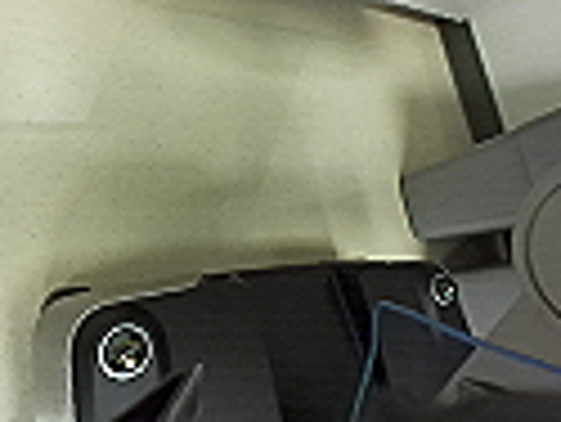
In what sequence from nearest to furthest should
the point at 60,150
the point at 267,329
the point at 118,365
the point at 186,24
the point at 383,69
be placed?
the point at 118,365 < the point at 267,329 < the point at 60,150 < the point at 186,24 < the point at 383,69

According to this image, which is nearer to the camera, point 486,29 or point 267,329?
point 267,329

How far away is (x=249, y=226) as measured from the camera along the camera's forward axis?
891 mm

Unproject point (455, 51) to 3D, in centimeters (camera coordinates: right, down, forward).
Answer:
(59.7, -54.8, 143.7)

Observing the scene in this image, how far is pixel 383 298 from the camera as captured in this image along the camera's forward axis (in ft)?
2.128

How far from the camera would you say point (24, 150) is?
0.675m

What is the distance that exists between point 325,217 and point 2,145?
0.699m

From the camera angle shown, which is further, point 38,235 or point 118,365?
point 38,235

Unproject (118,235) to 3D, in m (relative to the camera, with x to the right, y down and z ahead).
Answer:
(-0.295, 0.045, 0.726)

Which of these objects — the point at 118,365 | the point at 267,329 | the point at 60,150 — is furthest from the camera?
the point at 60,150

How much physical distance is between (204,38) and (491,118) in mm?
935

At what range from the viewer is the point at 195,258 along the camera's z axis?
2.613 feet

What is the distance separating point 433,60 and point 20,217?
4.666 feet

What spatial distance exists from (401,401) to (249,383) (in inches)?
9.23

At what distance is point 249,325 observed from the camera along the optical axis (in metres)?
0.507

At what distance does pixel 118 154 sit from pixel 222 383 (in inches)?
19.45

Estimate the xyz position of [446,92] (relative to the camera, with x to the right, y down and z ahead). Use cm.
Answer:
(59.7, -43.1, 151.3)

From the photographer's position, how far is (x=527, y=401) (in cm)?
17.6

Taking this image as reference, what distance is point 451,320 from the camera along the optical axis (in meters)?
0.721

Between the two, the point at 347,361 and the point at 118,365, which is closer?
the point at 118,365

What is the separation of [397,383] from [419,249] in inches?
26.57

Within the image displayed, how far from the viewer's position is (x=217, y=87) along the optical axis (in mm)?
935

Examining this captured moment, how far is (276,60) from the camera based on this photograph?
106.5cm
